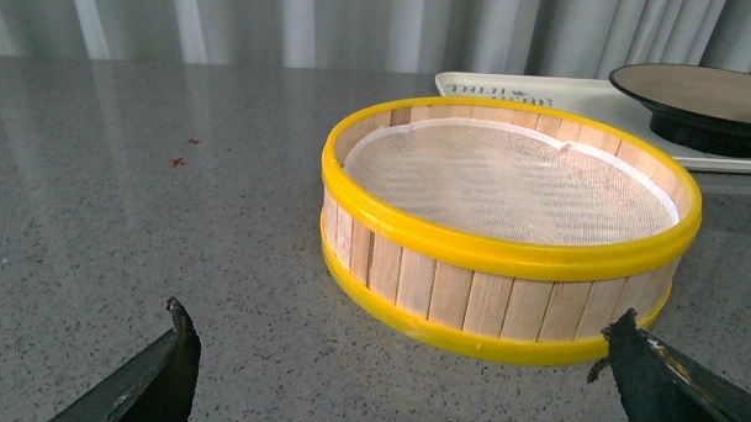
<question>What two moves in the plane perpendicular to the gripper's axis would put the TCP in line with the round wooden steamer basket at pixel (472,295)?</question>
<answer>right by 4.5 centimetres; down by 6.7 centimetres</answer>
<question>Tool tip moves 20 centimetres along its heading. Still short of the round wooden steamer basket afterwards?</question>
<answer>no</answer>
